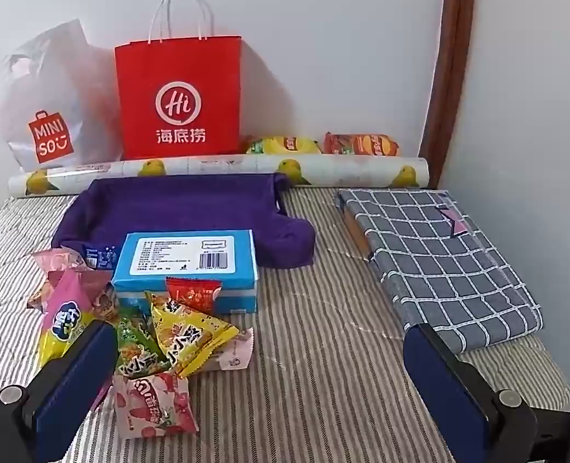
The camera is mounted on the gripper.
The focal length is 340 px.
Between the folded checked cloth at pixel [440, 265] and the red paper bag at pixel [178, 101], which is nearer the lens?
the folded checked cloth
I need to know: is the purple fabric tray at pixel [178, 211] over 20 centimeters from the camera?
yes
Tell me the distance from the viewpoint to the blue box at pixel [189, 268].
about 13.5 inches
